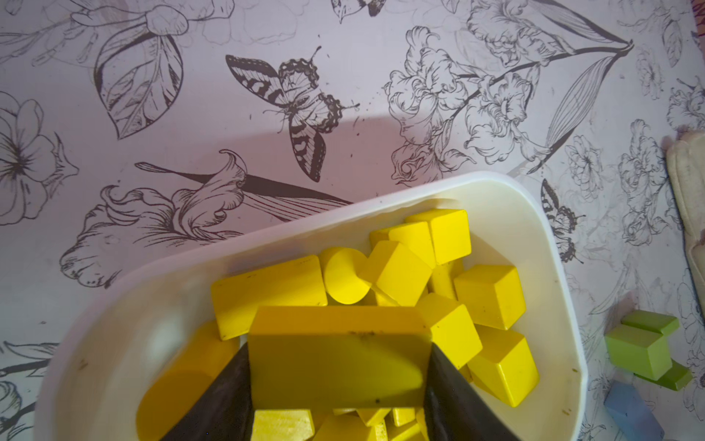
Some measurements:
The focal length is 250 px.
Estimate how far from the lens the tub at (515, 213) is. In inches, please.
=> 6.0 in
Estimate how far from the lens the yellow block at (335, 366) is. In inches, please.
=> 3.1 in
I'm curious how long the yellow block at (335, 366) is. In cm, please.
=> 5.8 cm
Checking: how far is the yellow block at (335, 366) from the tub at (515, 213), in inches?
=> 5.5 in
